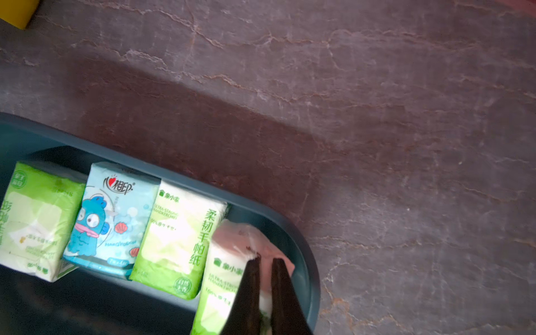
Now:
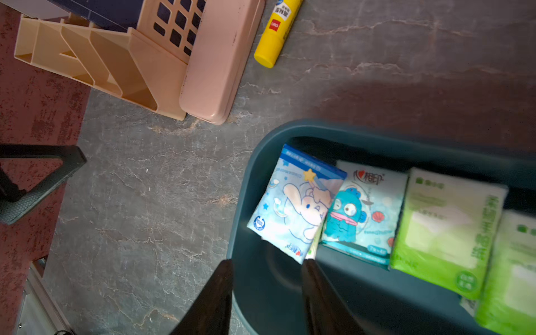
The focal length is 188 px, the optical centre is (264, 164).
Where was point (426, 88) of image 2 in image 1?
[185, 88]
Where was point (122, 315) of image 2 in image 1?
out of view
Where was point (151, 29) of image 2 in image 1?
out of view
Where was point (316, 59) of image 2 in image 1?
[83, 33]
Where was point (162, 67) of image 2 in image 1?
out of view
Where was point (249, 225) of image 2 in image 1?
out of view
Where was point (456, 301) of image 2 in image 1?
hidden
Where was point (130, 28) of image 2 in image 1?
out of view
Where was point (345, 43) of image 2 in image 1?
[116, 22]
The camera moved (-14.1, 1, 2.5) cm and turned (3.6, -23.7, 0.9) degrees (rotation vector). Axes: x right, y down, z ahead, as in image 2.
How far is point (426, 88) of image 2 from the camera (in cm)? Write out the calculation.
Match in image 1: (185, 88)
Lens distortion: small
Corrected for the turn = (185, 88) rotated by (-3.6, 23.7, -0.9) degrees = (267, 107)
Disparity in x = 267 - 426 = -159 px
Pixels from centre = 267 - 264 = 3 px
Depth = (focal length · move right - pixels from centre · move ahead) / disparity = (188 · (-14.1) - 3 · 2.5) / (-159) = (-2650.8 - 7.5) / (-159) = -2658.3 / (-159) = 16.7 cm
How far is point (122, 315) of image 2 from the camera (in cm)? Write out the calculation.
Match in image 1: out of view, so can't triangulate
Estimated depth ≈ 31.0 cm
